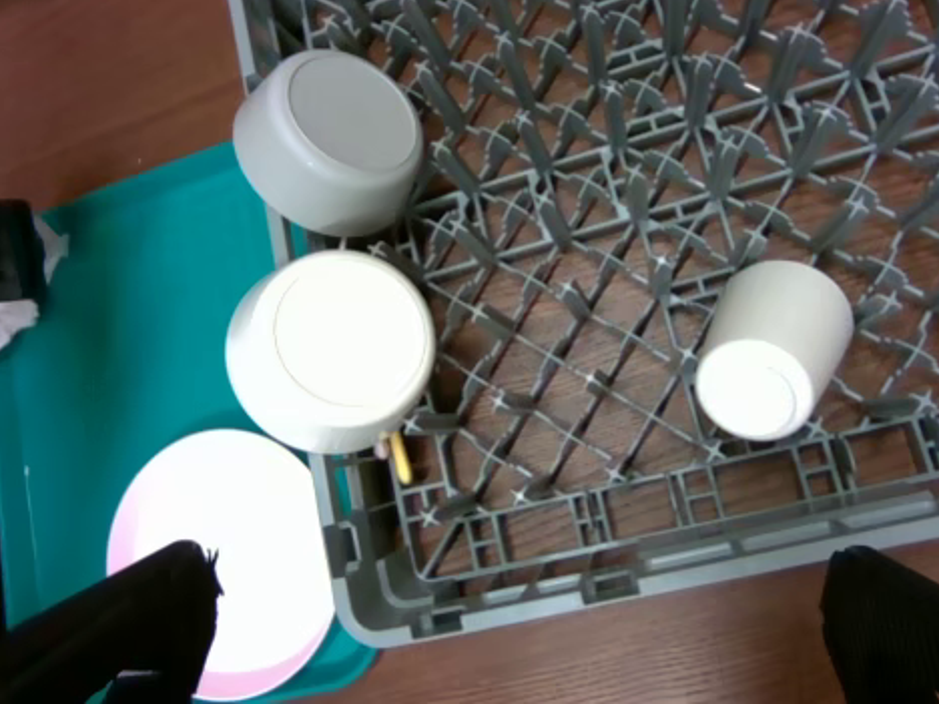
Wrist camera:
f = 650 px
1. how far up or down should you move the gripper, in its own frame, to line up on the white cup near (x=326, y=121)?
up by 3.0 centimeters
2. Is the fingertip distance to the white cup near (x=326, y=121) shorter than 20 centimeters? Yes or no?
no
